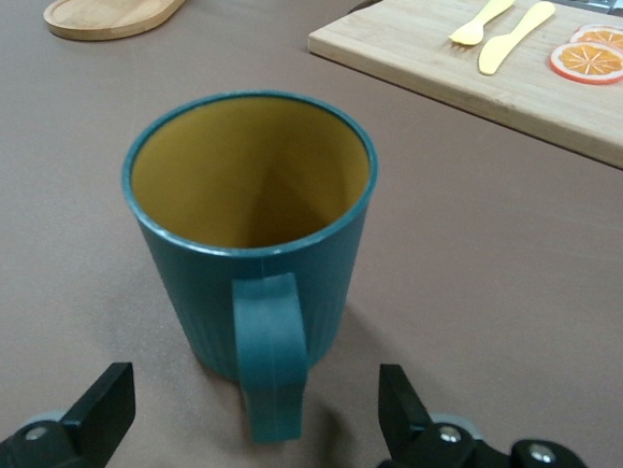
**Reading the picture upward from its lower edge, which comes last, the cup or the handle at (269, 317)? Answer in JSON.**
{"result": "the cup"}

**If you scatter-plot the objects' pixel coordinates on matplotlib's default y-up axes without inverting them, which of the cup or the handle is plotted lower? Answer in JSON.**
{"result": "the cup"}

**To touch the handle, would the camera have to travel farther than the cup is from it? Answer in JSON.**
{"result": "no"}

